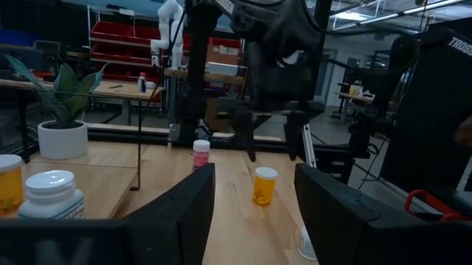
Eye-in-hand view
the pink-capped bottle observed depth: 56.0 centimetres.
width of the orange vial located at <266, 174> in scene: 4.0 centimetres.
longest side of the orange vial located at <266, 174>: 7.5 centimetres.
